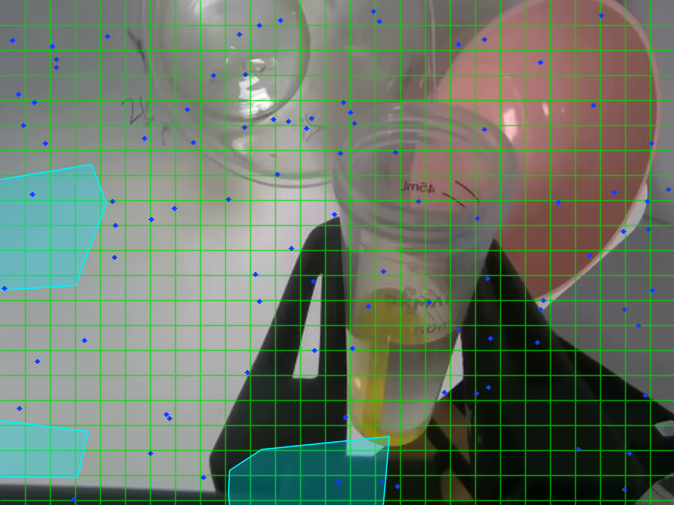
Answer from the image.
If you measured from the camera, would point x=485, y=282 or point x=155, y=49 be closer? Point x=485, y=282 is closer to the camera.
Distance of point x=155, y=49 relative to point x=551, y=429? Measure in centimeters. ~21.3 centimeters
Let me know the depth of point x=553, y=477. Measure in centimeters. I'd estimate 6.1 centimeters.
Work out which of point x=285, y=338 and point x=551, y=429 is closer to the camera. Point x=551, y=429, I think.
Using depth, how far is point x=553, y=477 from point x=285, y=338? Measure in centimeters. roughly 5.0 centimeters
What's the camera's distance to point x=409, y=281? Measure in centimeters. 9.6 centimeters from the camera.
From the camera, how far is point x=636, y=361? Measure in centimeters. Its depth is about 53.8 centimeters.
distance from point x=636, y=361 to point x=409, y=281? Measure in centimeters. It comes to 58.1 centimeters.
